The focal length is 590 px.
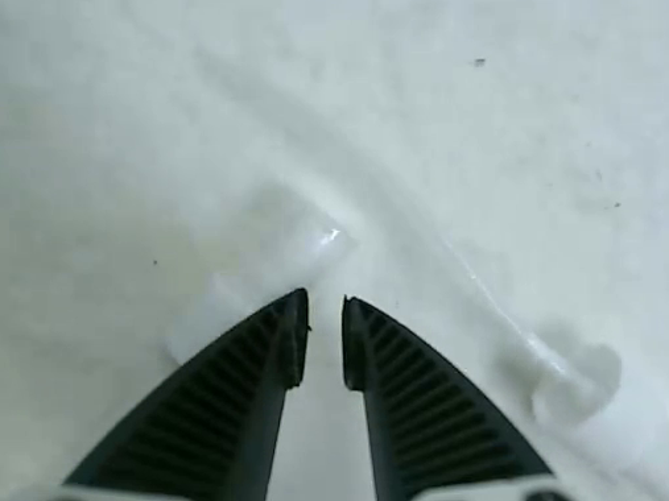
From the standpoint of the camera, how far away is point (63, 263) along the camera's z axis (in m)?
0.156

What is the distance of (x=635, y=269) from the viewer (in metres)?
0.154

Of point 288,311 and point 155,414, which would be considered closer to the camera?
point 155,414

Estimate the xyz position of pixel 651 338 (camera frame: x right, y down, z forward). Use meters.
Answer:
(0.084, 0.023, 0.156)

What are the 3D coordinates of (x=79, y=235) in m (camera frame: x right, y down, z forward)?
(-0.065, -0.004, 0.155)

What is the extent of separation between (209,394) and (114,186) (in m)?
0.073

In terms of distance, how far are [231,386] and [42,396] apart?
3.30 inches

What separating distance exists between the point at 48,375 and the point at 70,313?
1.8cm

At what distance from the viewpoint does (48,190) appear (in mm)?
153

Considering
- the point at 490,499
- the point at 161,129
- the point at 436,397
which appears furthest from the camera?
the point at 161,129

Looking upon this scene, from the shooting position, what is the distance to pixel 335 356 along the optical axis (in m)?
0.156

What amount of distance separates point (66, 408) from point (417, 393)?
10.5cm

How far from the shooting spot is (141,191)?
15.3 cm

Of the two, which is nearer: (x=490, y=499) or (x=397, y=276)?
(x=490, y=499)

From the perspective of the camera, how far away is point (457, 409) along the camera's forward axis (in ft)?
0.328

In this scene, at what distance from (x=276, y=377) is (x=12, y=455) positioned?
94 mm

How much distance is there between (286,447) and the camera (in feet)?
0.520

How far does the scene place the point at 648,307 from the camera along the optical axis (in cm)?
15.5

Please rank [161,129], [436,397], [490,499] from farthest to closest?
[161,129] → [436,397] → [490,499]

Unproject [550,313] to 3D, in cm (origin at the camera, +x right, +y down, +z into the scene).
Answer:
(5.8, 1.7, 15.6)

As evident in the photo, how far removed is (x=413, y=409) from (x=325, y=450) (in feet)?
0.214

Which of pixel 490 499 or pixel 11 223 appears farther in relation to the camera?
pixel 11 223

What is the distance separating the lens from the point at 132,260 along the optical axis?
0.510 ft
